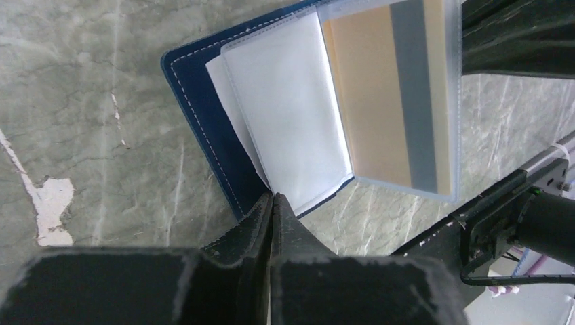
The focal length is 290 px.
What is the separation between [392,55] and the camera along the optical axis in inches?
4.54

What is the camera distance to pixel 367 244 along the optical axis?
0.211 m

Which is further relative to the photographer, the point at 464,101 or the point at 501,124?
the point at 501,124

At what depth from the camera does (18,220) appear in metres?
0.107

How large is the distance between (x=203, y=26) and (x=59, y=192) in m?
0.087

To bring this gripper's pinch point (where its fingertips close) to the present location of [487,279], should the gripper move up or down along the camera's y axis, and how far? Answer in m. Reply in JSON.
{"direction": "down", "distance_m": 0.102}

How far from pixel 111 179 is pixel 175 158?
1.04 inches

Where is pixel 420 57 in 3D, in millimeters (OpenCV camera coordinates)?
(50, -40, 108)

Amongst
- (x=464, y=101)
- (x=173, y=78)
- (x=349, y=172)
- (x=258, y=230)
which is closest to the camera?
(x=258, y=230)

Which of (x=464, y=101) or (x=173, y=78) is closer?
(x=173, y=78)

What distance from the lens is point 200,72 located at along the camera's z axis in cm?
12.2

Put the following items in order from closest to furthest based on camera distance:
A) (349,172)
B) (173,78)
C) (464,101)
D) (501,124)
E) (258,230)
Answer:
(258,230), (173,78), (349,172), (464,101), (501,124)

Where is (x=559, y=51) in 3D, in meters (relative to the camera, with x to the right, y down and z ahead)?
(0.087, -0.036, 0.093)

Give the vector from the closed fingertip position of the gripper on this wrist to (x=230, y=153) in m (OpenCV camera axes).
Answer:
(-0.020, -0.023, -0.012)

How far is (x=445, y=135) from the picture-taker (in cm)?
11.4

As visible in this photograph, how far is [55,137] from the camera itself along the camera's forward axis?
106 mm

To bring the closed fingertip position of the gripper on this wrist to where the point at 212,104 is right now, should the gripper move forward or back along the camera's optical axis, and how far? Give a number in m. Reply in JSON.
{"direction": "back", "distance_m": 0.022}

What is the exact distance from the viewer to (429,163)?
5.00 inches

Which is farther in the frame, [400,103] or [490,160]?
[490,160]

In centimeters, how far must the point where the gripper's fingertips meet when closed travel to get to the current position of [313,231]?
4.6

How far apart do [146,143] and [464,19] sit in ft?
0.427

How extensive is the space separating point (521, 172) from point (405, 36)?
0.293 metres

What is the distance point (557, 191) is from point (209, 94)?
0.432 m

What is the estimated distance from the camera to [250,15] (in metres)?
0.130

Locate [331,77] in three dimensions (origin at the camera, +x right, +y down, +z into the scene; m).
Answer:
(0.023, -0.044, 0.150)

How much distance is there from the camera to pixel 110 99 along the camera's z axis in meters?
0.112

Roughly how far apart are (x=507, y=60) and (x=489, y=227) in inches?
9.36
